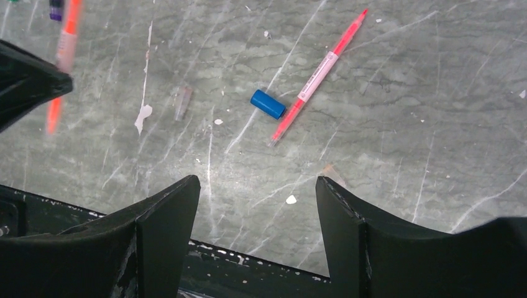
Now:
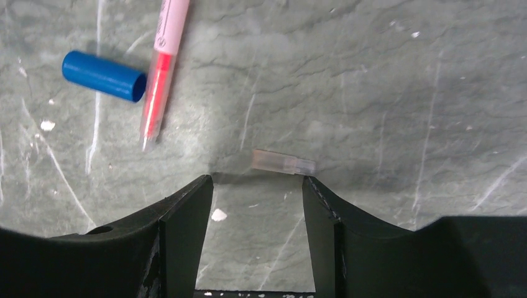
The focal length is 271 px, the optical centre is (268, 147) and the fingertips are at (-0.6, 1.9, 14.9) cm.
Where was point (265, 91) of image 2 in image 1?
[342, 131]
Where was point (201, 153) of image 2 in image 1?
[296, 157]
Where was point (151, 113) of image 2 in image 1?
[281, 128]
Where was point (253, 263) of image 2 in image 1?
[301, 242]
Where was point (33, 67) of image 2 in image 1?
[229, 92]
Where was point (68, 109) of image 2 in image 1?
[235, 116]
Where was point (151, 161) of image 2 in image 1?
[266, 155]
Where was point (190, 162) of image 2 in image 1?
[287, 161]
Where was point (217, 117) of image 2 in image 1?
[312, 138]
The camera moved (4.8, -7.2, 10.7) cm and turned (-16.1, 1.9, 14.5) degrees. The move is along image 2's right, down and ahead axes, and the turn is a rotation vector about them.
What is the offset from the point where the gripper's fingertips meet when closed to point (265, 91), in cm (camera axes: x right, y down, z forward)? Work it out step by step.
Same point in image 1: (342, 131)
Lens distortion: small
Without the rotation = (342, 131) rotated by (16.1, -1.9, -14.5) degrees = (320, 34)
Parallax in y = 34 − 91 = -57 px
Pixels from centre = 34 − 147 = -113 px
Depth = (focal length × move down − pixels from centre × move ahead) ÷ parallax = (271 × (-7.2) − (-113) × 10.7) ÷ (-57) = (-1951.2 − (-1209.1)) ÷ (-57) = -742.1 ÷ (-57) = 13.0 cm
Right of the camera = (x − centre x) × depth ÷ focal length = (265 − 268) × 13.0 ÷ 271 = -0.1 cm
Down from the camera = (y − centre y) × depth ÷ focal length = (91 − 147) × 13.0 ÷ 271 = -2.7 cm
Offset = (right, down, depth) − fingertips = (-0.1, -2.7, 13.0) − (-0.6, 1.9, 14.9) = (0.5, -4.6, -1.9) cm
Between the fingers? no
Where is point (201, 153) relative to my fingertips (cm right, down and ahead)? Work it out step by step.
Same point in image 1: (296, 157)
Lens distortion: small
Without the rotation = (296, 157) rotated by (16.1, -1.9, -14.5) degrees = (280, 74)
Parallax in x = 280 − 201 = 79 px
Pixels from centre = 280 − 268 = 12 px
Depth = (focal length × move right − pixels from centre × move ahead) ÷ parallax = (271 × 4.8 − 12 × 10.7) ÷ 79 = (1300.8 − 128.4) ÷ 79 = 1172.4 ÷ 79 = 14.8 cm
Right of the camera = (x − centre x) × depth ÷ focal length = (201 − 268) × 14.8 ÷ 271 = -3.7 cm
Down from the camera = (y − centre y) × depth ÷ focal length = (153 − 147) × 14.8 ÷ 271 = 0.3 cm
Offset = (right, down, depth) − fingertips = (-3.7, 0.3, 14.8) − (-0.6, 1.9, 14.9) = (-3.1, -1.6, -0.1) cm
Between the fingers? maybe
